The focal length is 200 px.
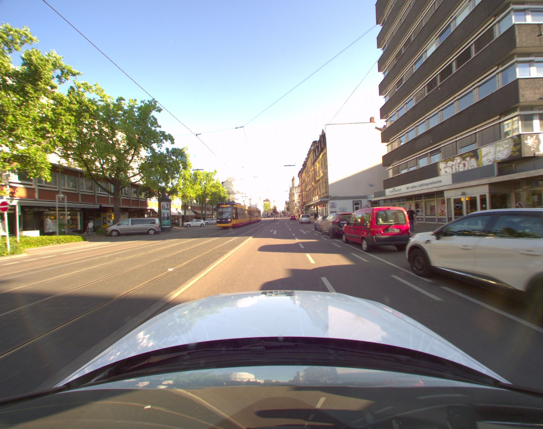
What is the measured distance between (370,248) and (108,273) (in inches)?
364

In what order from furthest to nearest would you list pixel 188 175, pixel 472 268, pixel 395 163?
pixel 188 175 → pixel 395 163 → pixel 472 268

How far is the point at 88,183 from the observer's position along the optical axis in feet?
88.9

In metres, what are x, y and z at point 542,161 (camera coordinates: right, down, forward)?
(14.08, -2.68, 10.71)

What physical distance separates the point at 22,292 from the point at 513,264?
10160 mm

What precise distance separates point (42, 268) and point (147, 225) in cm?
1562

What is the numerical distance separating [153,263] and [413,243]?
8531 mm

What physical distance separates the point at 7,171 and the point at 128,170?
1083 centimetres

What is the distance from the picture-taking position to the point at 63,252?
45.1 ft

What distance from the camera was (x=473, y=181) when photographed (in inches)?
510

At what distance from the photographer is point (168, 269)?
649cm

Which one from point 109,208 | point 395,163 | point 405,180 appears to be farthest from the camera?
point 109,208

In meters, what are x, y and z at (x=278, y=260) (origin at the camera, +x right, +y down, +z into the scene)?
(0.13, 1.69, 7.38)

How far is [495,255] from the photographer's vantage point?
3.19 metres

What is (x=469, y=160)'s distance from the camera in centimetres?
1408

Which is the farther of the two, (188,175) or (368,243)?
(188,175)

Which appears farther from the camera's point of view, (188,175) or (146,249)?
(188,175)

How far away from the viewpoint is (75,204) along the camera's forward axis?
2467cm

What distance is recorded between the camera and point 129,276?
20.2 feet

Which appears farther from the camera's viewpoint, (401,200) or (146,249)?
(401,200)

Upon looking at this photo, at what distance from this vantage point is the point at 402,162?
22.1 meters

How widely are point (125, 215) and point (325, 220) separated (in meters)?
36.8

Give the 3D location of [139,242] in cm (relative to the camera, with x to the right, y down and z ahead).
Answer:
(-1226, 256, 1830)
